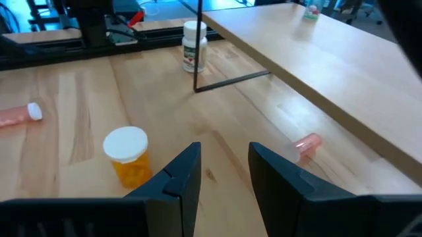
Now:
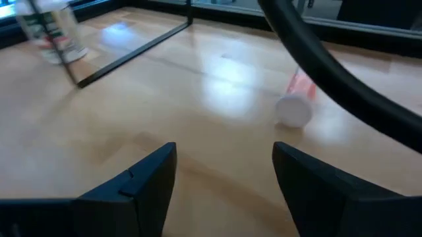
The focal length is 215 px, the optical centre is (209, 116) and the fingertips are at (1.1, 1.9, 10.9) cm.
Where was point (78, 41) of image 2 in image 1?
[203, 61]
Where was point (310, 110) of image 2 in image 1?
[298, 158]
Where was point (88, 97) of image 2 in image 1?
[197, 99]
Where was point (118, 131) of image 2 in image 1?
[206, 124]
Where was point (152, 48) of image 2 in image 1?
[241, 81]
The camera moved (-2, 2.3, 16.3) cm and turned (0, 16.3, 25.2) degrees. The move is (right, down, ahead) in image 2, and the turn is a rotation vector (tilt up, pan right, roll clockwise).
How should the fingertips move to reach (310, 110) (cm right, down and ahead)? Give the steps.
Match in image 1: (298, 158)
Lens distortion: small
With the camera's turn undone = (298, 158) rotated by (0, -16.3, -25.2) degrees = (242, 129)
Shift in x = 242 − 310 = -68 px
Pixels from centre = 242 − 209 = 33 px
Depth = (focal length × move right − pixels from centre × move ahead) ÷ shift = (215 × (-2) − 33 × 16.3) ÷ (-68) = (-430 − 537.9) ÷ (-68) = -967.9 ÷ (-68) = 14.2 cm
Right of the camera = (x − centre x) × depth ÷ focal length = (310 − 209) × 14.2 ÷ 215 = 6.7 cm
Down from the camera = (y − centre y) × depth ÷ focal length = (110 − 116) × 14.2 ÷ 215 = -0.4 cm
Offset = (right, down, depth) − fingertips = (6.7, -0.4, 14.2) − (1.1, 1.9, 10.9) = (5.6, -2.3, 3.3) cm
Would the fingertips close on that exact spot? no
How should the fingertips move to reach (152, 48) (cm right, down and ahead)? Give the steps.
Match in image 1: (241, 81)
Lens distortion: small
With the camera's turn undone = (241, 81) rotated by (0, -16.3, -25.2) degrees = (163, 84)
Shift in y = 84 − 48 = 36 px
Pixels from centre = 84 − 116 = -32 px
Depth = (focal length × move down − pixels from centre × move ahead) ÷ shift = (215 × 2.3 − (-32) × 16.3) ÷ 36 = (494.5 − (-521.6)) ÷ 36 = 1016.1 ÷ 36 = 28.2 cm
Right of the camera = (x − centre x) × depth ÷ focal length = (152 − 209) × 28.2 ÷ 215 = -7.5 cm
Down from the camera = (y − centre y) × depth ÷ focal length = (48 − 116) × 28.2 ÷ 215 = -8.9 cm
Offset = (right, down, depth) − fingertips = (-7.5, -8.9, 28.2) − (1.1, 1.9, 10.9) = (-8.6, -10.8, 17.3) cm
Would the fingertips close on that exact spot? no
